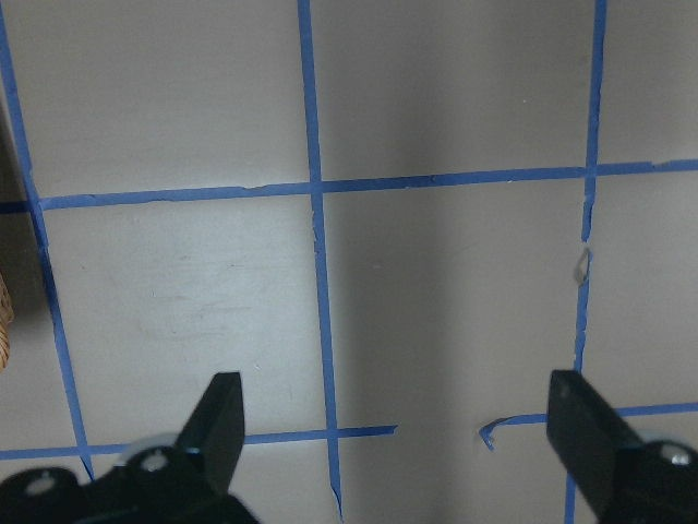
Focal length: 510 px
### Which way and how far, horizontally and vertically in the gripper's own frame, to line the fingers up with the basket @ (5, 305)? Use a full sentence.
The gripper should go 31.4 cm to the left and 5.4 cm down.

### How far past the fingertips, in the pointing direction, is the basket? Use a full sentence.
For the fingertips to be even with the basket, the arm must advance 25.7 cm.

